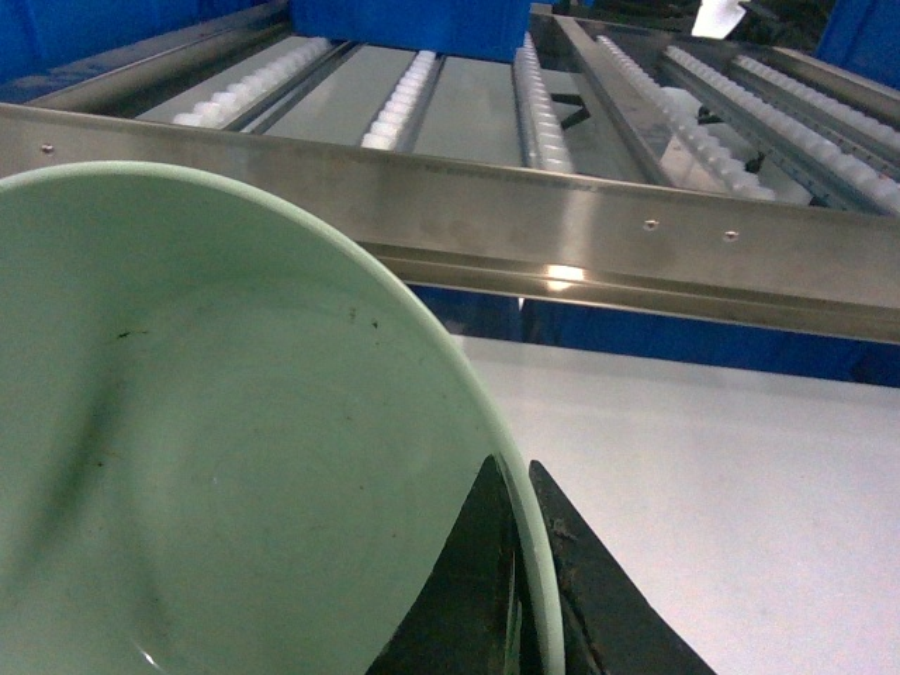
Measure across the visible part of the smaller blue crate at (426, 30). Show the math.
Real span: about 32.9 cm
Opposite edges: (298, 30), (525, 30)
Span in the image = 525 - 298 = 227 px
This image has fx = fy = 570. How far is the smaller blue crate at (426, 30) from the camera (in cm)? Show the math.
Depth = focal length * real span / span in the image = 570 * 32.9 / 227 = 82.6 cm
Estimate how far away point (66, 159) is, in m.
0.379
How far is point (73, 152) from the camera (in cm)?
37.7
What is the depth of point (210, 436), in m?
0.118
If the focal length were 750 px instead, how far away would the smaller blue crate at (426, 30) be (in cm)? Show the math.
Depth = focal length * real span / span in the image = 750 * 32.9 / 227 = 108.7 cm
